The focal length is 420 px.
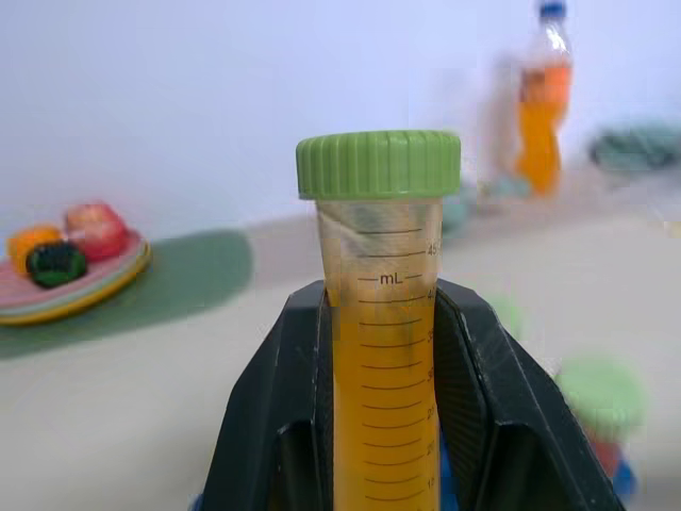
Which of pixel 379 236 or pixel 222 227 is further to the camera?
pixel 222 227

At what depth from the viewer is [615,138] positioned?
64.0 centimetres

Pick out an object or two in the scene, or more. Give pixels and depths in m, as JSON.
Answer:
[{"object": "yellow tube", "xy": [381, 350], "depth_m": 0.090}]

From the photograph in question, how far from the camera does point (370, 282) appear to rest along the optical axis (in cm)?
8.6

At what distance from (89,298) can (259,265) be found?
0.611 ft

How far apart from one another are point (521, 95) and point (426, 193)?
560 millimetres

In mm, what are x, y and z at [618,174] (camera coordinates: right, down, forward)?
(411, -125, 622)

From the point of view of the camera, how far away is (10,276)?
0.489m

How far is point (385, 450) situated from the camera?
96mm

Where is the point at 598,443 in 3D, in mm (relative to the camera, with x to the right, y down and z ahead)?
(109, 79, 178)

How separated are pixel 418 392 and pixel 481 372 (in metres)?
0.032

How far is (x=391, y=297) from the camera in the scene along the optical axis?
8.7 centimetres

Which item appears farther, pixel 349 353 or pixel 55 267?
pixel 55 267

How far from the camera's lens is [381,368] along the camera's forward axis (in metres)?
0.092

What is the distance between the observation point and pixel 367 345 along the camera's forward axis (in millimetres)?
91

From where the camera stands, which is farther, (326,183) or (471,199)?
(471,199)

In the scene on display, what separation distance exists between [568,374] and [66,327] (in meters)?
0.476

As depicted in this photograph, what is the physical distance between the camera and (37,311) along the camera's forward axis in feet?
1.417
